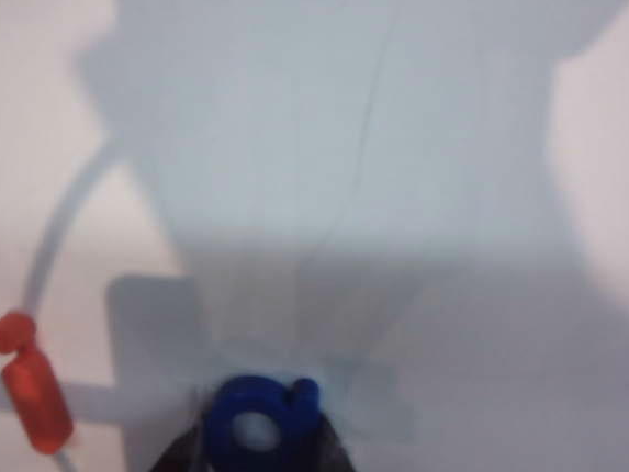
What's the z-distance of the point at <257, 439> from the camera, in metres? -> The point at <257, 439> sits about 0.097 metres away.
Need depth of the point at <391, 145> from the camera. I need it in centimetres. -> Approximately 8.2 centimetres.
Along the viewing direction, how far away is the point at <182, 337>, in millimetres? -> Its depth is about 99 millimetres.
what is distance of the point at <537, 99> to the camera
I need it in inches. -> The depth is 3.0 inches.
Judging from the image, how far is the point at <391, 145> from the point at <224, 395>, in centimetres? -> Around 5.4 centimetres, point to point.
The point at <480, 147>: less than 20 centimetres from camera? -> Yes
